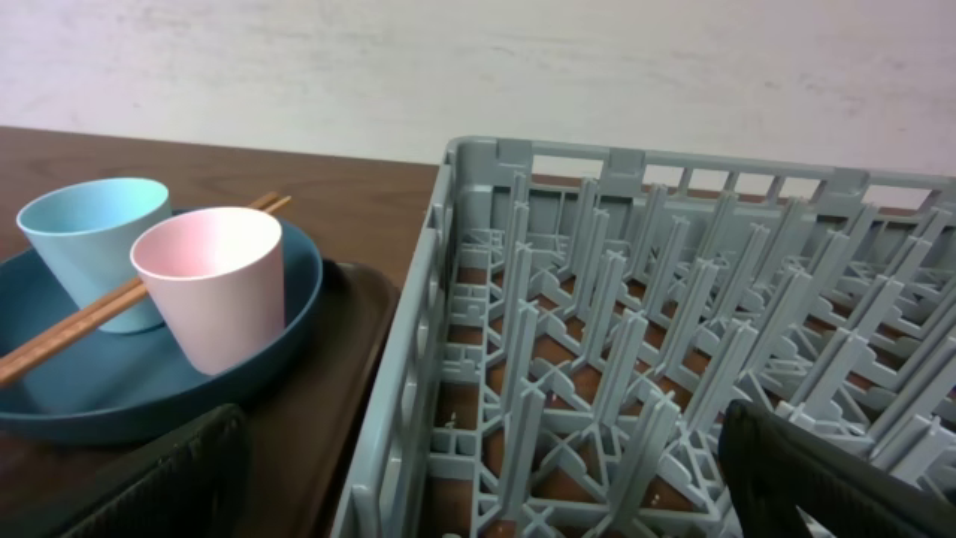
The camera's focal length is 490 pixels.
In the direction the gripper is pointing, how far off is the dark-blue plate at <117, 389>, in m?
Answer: Around 0.153 meters to go.
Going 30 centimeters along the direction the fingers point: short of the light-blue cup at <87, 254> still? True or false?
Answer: False
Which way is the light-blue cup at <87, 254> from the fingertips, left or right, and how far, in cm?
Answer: About 22.0 centimeters left, I think.
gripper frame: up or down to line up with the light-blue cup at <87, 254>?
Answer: The gripper should go down.
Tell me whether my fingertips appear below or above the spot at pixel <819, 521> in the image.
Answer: The fingertips appear above the spot at pixel <819, 521> in the image.
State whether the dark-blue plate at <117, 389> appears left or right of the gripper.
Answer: It's left for the dark-blue plate at <117, 389>.
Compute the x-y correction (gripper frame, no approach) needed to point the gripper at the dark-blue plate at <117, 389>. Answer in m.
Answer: You'd move 0.210 meters left and 0.111 meters down.
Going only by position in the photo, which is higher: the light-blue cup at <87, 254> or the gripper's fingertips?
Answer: The light-blue cup at <87, 254> is higher in the photo.
